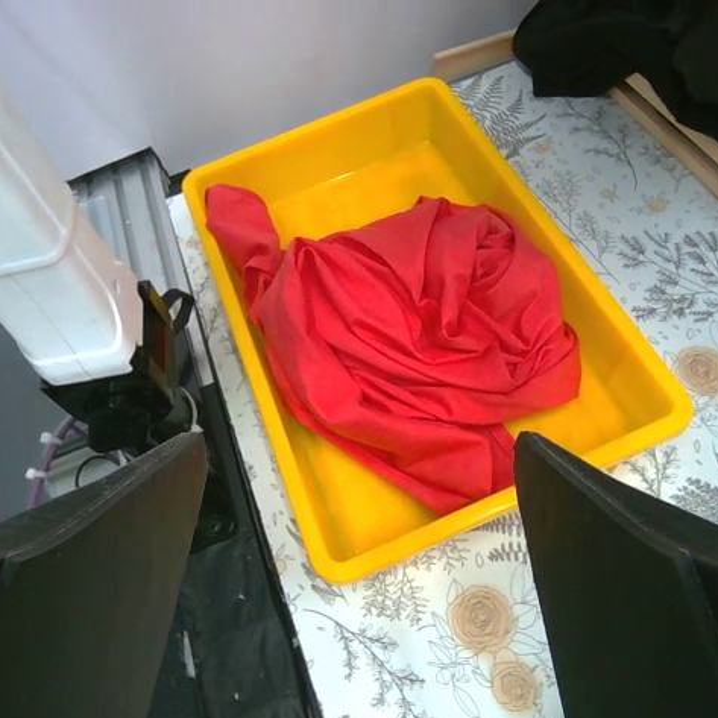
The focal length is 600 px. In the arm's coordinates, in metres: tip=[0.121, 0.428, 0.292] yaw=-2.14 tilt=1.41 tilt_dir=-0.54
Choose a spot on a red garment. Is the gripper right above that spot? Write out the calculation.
Red garment: pixel (415, 330)
Spot straight below the gripper: (427, 614)
Gap right in the image ≈ 0.004 m
Gap up in the image ≈ 0.170 m
Image right, in the arm's axes = (cos(yaw), sin(yaw)) = (cos(-2.14), sin(-2.14)) = (-0.539, -0.842)
Image up, in the arm's axes = (-sin(yaw), cos(yaw)) = (0.842, -0.539)
Move = gap right × image right + gap up × image up = 0.004 × (-0.539, -0.842) + 0.170 × (0.842, -0.539) = (0.141, -0.095) m
New position = tip + move = (0.121, 0.428) + (0.141, -0.095) = (0.262, 0.333) m
Length of the move = √(0.141² + (-0.095)²) = 0.170 m
Lined up (within 0.02 m)? 0.170 ≥ 0.02, so no
